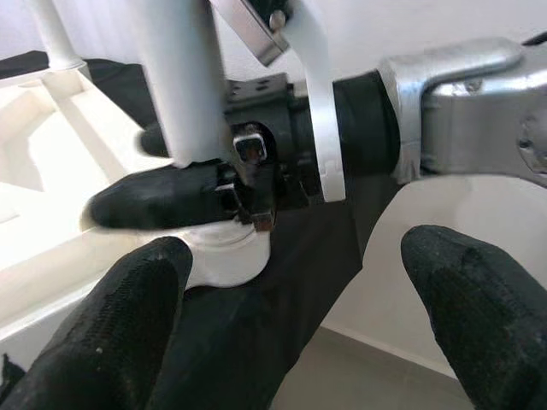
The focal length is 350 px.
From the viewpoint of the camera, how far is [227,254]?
0.771 feet

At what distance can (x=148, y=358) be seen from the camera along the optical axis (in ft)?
0.229

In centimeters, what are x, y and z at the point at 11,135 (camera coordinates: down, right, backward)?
(-7.5, -29.1, -37.9)

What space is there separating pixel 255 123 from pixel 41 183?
0.262m

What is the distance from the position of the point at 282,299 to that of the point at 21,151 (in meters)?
0.307

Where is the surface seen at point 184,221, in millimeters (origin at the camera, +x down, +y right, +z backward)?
(8, -41, -155)

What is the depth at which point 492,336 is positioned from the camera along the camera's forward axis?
0.065 metres

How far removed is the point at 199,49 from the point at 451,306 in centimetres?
13.4

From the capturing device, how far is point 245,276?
0.253 m

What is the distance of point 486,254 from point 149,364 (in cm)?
7.5

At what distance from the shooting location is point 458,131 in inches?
5.49

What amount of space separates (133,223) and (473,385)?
140 mm

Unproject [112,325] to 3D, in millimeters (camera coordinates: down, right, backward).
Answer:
(22, -30, -63)

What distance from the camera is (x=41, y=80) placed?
19.33 inches

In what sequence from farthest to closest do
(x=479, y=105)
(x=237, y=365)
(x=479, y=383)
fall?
(x=237, y=365) > (x=479, y=105) > (x=479, y=383)

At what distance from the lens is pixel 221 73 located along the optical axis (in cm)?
15.6

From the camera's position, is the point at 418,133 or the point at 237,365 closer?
the point at 418,133

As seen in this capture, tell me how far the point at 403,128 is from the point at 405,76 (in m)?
0.020

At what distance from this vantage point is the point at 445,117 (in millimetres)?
138

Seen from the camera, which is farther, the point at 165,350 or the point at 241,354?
the point at 241,354

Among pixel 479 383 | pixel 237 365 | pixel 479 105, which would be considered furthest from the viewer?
pixel 237 365

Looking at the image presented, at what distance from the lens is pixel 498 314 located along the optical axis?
64 millimetres

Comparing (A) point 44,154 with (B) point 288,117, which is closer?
(B) point 288,117
